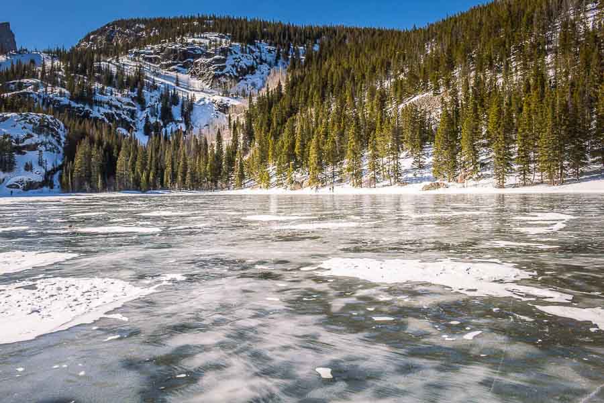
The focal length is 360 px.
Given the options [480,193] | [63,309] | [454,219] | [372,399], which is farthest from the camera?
[480,193]

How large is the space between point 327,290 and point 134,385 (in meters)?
4.20

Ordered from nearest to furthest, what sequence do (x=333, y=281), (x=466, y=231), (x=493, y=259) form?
(x=333, y=281) → (x=493, y=259) → (x=466, y=231)

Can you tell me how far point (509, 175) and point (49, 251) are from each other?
7013 centimetres

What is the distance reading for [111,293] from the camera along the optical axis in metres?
6.93

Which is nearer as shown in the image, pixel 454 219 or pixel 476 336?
pixel 476 336

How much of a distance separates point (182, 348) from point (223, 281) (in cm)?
349

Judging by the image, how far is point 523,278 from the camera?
7.46 metres

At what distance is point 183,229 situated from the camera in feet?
57.9

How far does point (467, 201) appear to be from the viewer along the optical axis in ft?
120

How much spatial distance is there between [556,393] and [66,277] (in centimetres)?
915

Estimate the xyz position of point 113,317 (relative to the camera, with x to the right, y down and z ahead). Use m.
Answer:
(-3.00, 1.85, 5.67)

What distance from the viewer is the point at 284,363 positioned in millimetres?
4016

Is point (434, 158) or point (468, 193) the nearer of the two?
point (468, 193)

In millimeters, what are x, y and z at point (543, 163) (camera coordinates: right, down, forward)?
(40139, -6308, 59156)

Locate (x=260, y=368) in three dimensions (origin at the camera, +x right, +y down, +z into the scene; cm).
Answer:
(-45, 183, 391)

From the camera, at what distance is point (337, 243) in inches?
503

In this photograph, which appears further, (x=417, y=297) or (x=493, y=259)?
(x=493, y=259)

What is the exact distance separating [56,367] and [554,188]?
2545 inches

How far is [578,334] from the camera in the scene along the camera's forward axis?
4.58 metres

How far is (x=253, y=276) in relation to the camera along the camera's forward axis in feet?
27.6

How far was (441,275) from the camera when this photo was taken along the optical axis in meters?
7.91

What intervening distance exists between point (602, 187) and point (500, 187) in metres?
13.1
